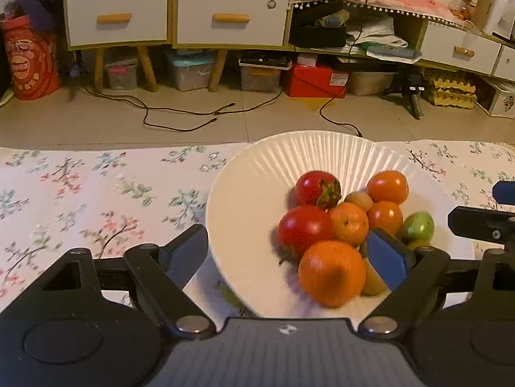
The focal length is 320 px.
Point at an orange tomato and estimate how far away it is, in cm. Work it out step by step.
Location: (388, 185)
Edges: (366, 185), (408, 188)
Apparent size = √((408 − 366)² + (188 − 185)²) = 42 px
Actual size ≈ 3.6 cm
Distance from the camera = focal length × actual size / apparent size = 320 × 3.6 / 42 = 27.4 cm
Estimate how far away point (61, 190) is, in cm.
24.4
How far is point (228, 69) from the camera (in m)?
1.12
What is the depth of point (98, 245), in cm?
21.0
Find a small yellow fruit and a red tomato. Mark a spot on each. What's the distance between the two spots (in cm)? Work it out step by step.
Small yellow fruit: pixel (360, 198), depth ≈ 25.4 cm
Red tomato: pixel (317, 189), depth ≈ 23.8 cm
Offset in the image plane ≈ 3.8 cm
Depth offset = 25.4 − 23.8 = 1.6 cm
Total distance = √(offset in the image plane² + depth offset²) = √(3.8² + 1.6²) = 4.1 cm
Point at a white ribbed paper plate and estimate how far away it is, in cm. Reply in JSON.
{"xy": [248, 202], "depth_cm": 23.7}
